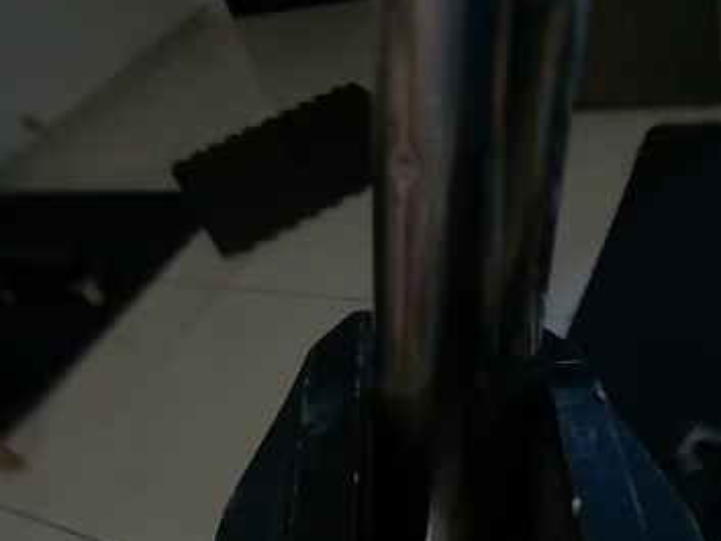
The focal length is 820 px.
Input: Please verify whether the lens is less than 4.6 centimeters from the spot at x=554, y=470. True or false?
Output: False
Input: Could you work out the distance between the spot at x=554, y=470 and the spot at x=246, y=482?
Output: About 2.9 centimeters
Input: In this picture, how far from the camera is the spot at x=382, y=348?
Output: About 7.9 centimeters
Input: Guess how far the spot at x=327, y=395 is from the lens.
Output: About 8.5 centimeters
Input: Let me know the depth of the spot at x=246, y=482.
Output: About 7.9 centimeters
